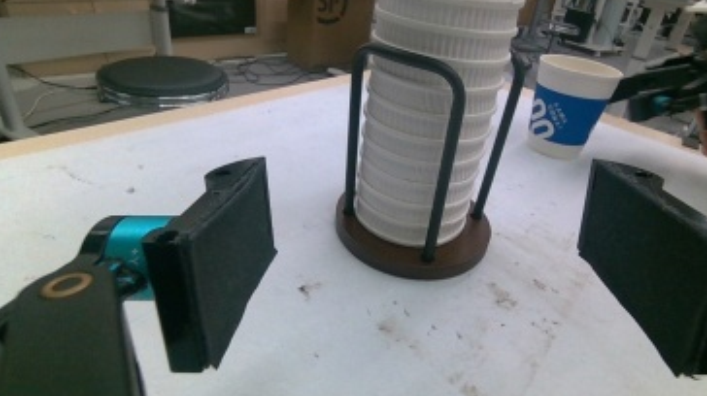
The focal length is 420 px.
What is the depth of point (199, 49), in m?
2.543
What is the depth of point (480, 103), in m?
0.225
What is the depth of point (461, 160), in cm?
23.8
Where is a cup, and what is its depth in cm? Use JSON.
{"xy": [577, 82], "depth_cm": 39.2}
